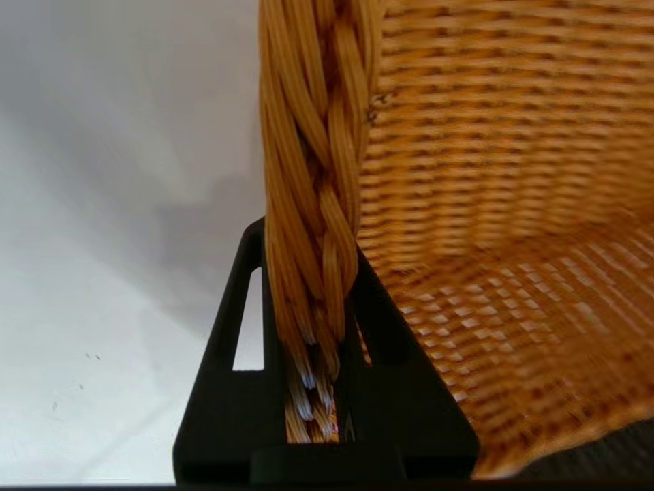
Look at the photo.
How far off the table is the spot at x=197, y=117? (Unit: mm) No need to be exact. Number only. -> 0
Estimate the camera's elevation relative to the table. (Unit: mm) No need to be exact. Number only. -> 148
